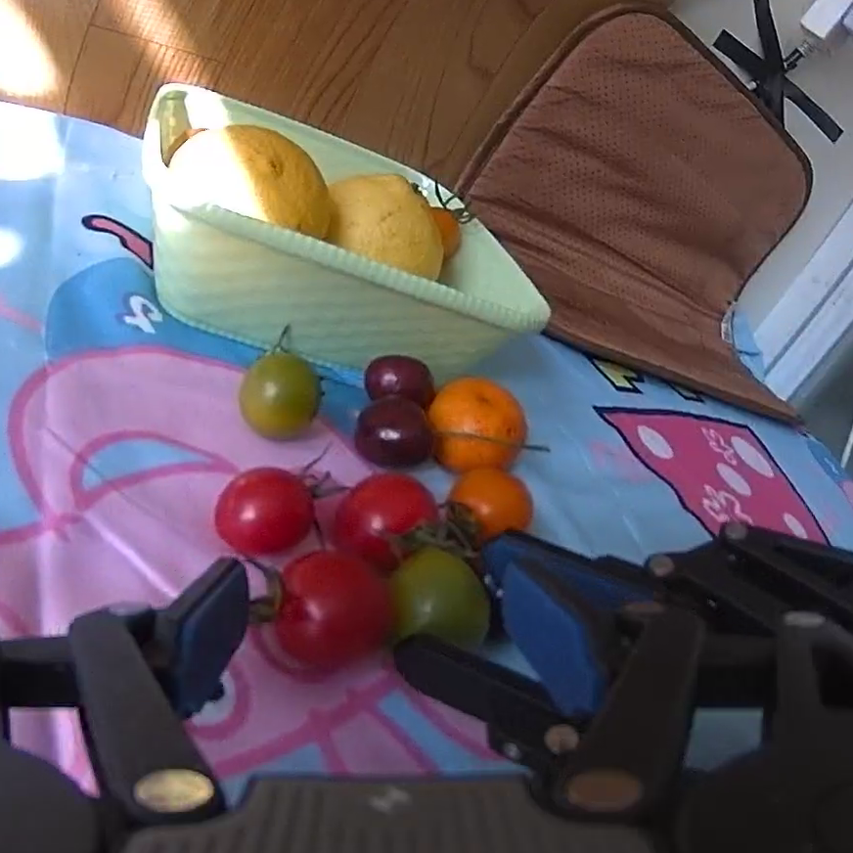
Query: Grasp planning: width of the green tomato at column 282, row 391?
Result: 2.7 centimeters
Query: I'm trying to figure out if the brown cushion or the green tomato at column 282, row 391 is closer to the camera. Which?
1: the green tomato 2: the brown cushion
Result: 1
